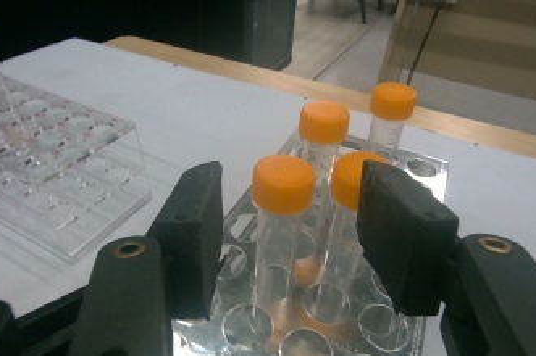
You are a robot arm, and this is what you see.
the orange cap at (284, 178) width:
2 cm
